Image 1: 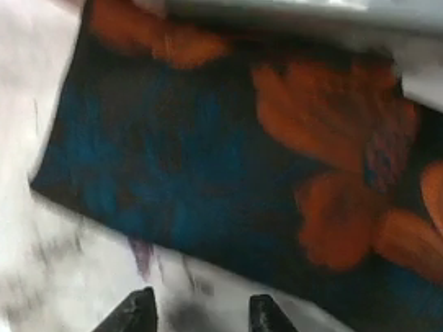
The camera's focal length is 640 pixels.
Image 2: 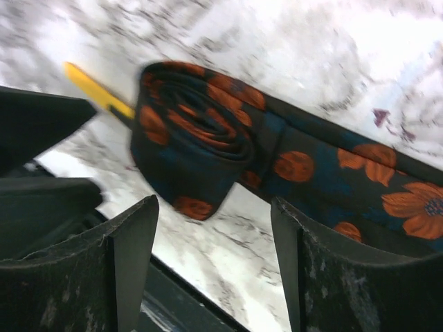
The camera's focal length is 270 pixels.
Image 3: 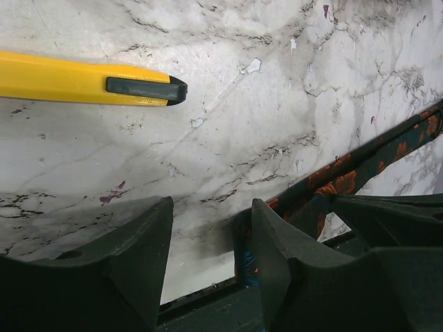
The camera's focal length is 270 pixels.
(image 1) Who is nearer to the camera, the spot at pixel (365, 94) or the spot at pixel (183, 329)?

spot at pixel (365, 94)

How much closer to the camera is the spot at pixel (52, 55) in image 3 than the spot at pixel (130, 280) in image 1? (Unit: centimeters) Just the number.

5.9

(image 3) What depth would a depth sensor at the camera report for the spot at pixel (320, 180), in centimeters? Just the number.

25.1

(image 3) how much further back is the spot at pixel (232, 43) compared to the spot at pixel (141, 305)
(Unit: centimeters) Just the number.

6.4

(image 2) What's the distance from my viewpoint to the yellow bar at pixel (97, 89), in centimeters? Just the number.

22.5

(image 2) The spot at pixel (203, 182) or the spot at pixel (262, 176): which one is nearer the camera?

spot at pixel (203, 182)

